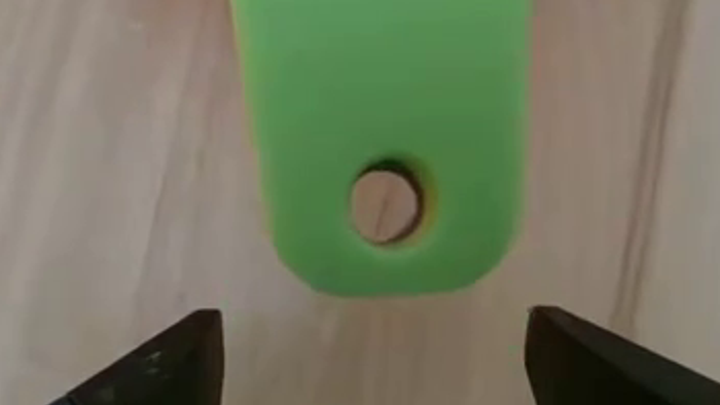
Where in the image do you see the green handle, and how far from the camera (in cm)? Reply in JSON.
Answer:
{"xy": [385, 58], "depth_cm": 8.0}

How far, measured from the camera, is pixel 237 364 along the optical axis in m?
0.133

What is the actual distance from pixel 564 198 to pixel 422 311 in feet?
0.122

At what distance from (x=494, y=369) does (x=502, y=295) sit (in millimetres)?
15

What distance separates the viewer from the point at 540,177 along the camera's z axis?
13.9 cm

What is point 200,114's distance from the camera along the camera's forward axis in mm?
140

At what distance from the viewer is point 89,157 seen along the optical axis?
5.43 inches

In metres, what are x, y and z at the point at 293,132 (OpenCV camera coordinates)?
(-0.008, -0.008, 0.082)

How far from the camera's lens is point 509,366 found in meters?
0.134

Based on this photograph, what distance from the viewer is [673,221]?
0.139 m

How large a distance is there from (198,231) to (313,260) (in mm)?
59

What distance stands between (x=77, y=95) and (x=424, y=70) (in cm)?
9.1

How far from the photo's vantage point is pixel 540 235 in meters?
0.138

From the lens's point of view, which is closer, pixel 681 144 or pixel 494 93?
pixel 494 93

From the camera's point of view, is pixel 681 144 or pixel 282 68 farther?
pixel 681 144

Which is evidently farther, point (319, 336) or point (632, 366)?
point (319, 336)

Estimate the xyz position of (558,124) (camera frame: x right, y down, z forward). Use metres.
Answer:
(0.041, -0.016, 0.141)

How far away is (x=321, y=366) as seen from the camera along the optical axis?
0.437ft
